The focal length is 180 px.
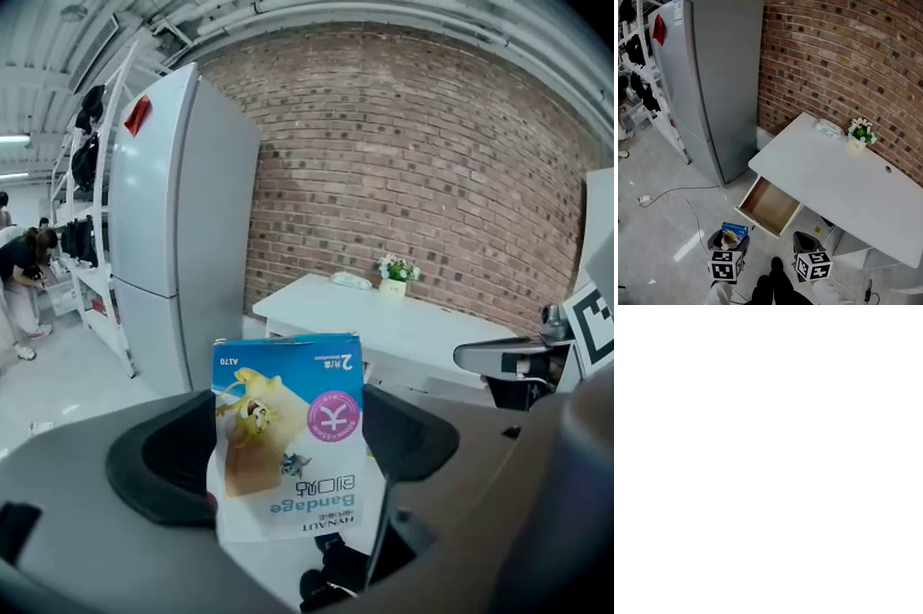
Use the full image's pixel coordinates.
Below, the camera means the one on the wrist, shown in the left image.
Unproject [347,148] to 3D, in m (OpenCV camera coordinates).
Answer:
(0.223, -0.787, 0.735)

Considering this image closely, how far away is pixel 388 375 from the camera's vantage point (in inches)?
35.70

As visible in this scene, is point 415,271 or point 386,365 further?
point 415,271

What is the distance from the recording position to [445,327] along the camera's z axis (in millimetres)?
611

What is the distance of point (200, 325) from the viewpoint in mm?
746

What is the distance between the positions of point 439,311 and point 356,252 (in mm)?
499

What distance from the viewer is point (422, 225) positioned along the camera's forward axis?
784 millimetres

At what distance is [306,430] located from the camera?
8.1 centimetres

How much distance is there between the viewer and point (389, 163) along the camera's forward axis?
2.351ft

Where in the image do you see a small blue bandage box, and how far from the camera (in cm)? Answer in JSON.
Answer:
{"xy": [289, 438], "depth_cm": 7.9}

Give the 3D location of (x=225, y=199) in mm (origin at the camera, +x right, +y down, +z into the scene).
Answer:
(-347, -477, 675)

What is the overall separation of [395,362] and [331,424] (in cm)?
43.0

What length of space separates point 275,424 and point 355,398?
1.67 inches

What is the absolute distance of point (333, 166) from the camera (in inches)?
30.79

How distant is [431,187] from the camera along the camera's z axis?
2.320 feet

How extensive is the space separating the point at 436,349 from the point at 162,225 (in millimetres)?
891

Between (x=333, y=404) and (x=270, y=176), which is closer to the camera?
(x=333, y=404)

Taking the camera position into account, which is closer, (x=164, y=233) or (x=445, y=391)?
(x=164, y=233)
